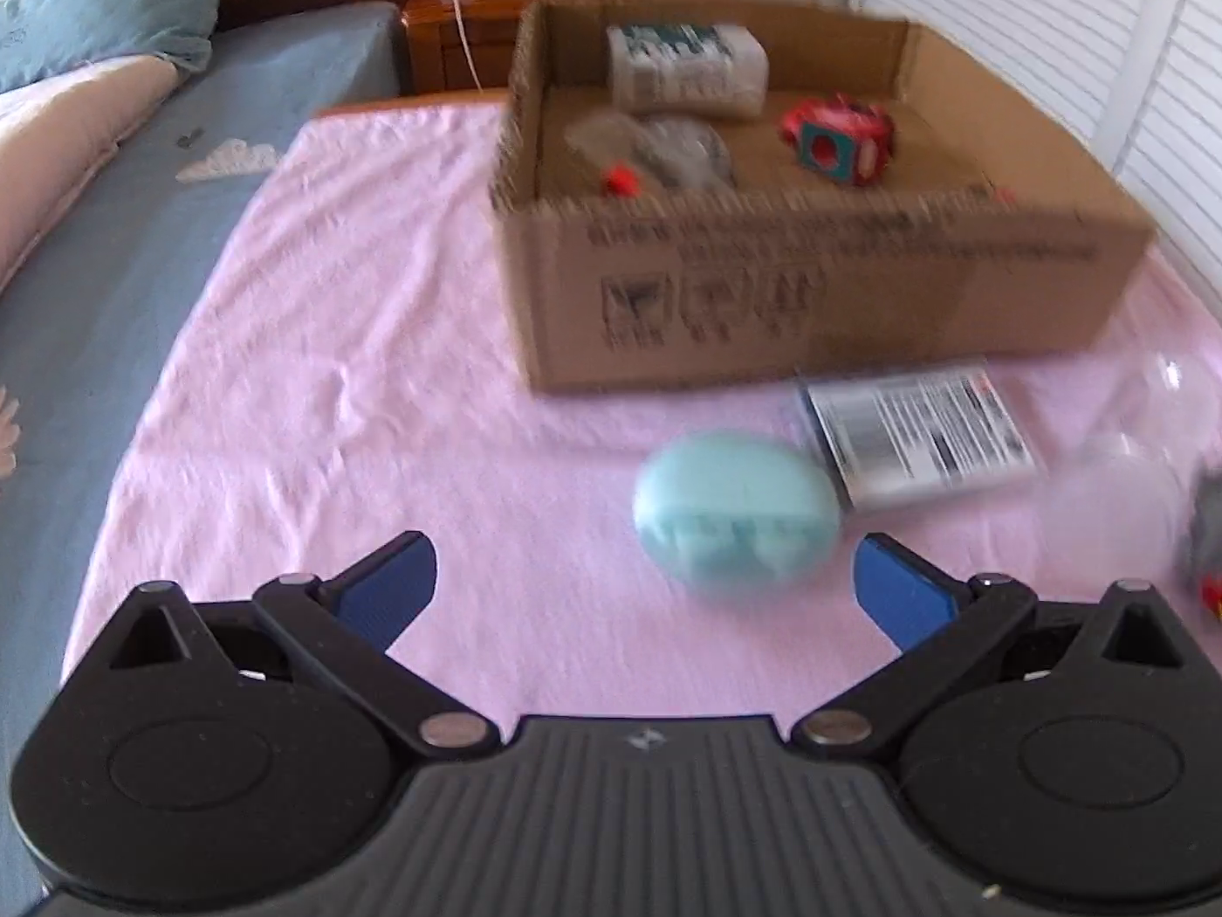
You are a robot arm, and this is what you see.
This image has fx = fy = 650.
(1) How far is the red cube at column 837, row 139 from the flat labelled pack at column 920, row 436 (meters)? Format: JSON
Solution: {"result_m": 0.150}
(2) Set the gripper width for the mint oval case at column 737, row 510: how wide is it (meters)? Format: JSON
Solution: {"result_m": 0.060}
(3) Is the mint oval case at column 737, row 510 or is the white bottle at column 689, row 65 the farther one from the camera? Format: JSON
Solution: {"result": "white bottle"}
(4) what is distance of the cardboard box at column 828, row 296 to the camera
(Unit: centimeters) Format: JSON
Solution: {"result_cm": 20.3}
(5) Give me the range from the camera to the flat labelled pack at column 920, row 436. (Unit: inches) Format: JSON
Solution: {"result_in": 8.1}
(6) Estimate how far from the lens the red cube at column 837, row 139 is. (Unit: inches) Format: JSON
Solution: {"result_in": 11.0}
